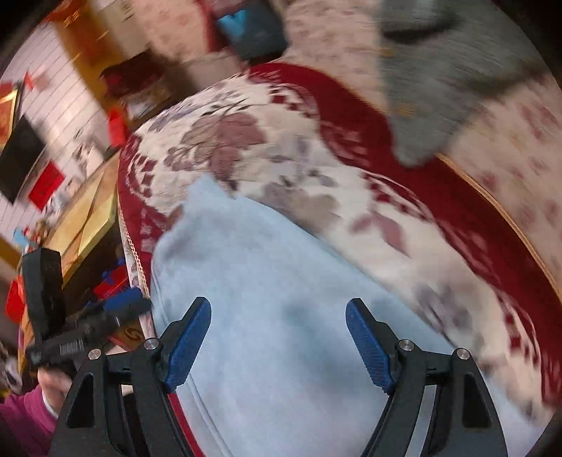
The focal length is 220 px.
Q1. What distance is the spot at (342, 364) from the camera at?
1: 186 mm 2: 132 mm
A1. 2

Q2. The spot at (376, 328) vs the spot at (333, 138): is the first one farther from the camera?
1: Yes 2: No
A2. 2

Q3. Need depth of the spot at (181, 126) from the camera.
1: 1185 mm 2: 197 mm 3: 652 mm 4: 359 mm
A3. 4

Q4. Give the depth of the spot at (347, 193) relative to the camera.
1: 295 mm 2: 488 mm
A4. 1

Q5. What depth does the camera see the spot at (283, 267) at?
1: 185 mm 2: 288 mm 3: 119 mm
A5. 1

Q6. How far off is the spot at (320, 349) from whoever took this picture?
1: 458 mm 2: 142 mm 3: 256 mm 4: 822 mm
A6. 2

